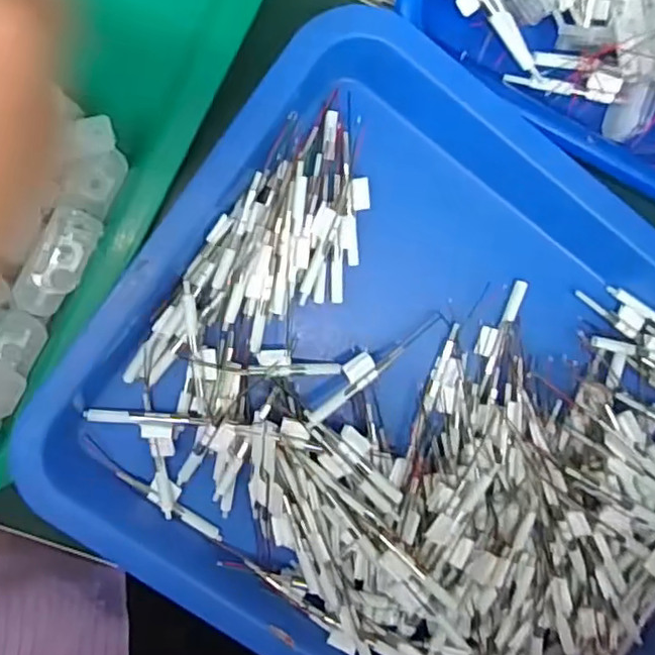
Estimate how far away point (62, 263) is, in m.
0.274
